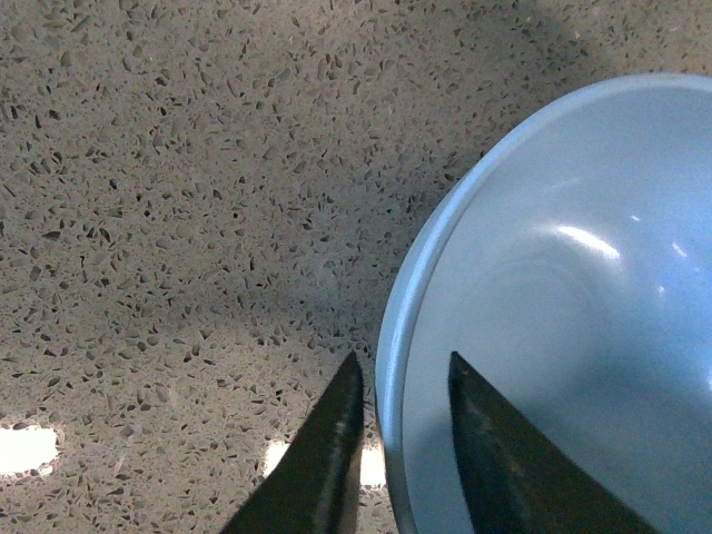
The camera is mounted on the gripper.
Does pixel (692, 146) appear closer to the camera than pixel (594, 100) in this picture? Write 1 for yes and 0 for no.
0

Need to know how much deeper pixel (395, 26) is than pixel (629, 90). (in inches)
1.6

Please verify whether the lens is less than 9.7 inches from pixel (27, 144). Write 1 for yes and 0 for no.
1

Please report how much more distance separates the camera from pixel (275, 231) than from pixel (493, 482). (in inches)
1.9

